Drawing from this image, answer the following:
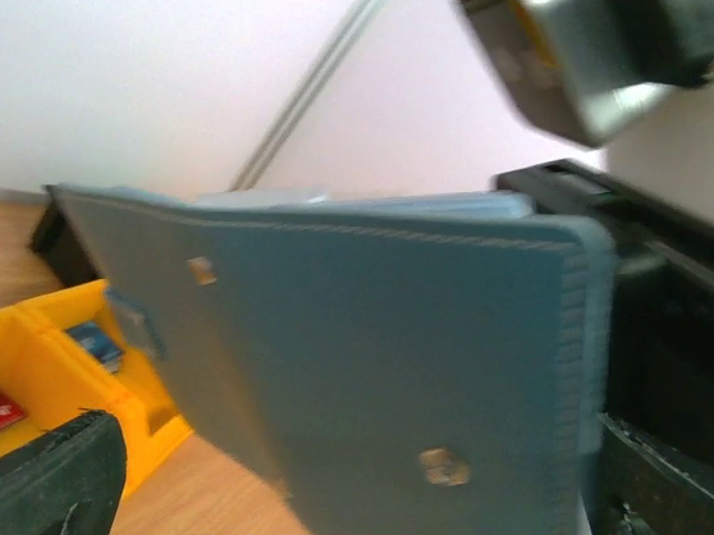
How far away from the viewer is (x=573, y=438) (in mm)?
76

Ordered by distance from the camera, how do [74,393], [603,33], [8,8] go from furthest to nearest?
[8,8] → [74,393] → [603,33]

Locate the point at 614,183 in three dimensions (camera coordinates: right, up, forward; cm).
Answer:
(7.2, 2.3, 14.0)

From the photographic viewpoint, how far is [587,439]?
7.7 centimetres

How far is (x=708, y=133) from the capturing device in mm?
104

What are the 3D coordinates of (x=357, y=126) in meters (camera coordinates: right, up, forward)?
(0.001, 0.247, 0.874)

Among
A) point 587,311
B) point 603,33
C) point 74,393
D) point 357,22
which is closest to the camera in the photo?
point 587,311

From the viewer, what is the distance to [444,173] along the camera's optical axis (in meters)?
0.82

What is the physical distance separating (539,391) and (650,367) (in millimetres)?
49

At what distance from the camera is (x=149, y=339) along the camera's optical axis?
0.542 ft

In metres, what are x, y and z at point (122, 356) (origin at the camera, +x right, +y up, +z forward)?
(-0.250, -0.095, 0.526)

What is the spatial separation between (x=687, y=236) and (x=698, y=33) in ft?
0.14

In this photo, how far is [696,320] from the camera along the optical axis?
9.8 cm

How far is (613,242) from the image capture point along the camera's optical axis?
11.0 centimetres

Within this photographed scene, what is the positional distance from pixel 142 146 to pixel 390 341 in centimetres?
75.5

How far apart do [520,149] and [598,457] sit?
2.448ft

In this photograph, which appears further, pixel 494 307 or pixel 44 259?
pixel 44 259

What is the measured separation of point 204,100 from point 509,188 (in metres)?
0.71

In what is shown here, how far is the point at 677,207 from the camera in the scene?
0.397 feet

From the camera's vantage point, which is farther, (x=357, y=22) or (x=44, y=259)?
(x=357, y=22)

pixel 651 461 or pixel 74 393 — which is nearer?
pixel 651 461

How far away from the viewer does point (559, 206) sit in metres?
0.13

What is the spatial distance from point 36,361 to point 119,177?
0.41m
